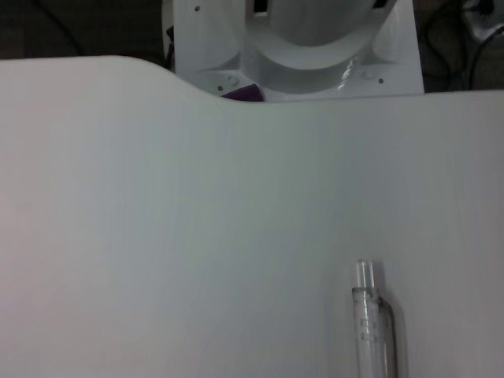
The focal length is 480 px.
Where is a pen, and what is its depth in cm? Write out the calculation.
Position in the image: (374, 331)
Endpoints: (354, 320), (394, 317)
Size in pixels = sqrt((394 - 354)^2 + (320 - 317)^2) = 40 px
Actual size: about 1.7 cm
Depth = focal length * actual size / size in pixels = 480 * 1.7 / 40 = 20.4 cm
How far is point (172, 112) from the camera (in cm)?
21.2
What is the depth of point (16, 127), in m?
0.207
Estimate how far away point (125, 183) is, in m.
0.204
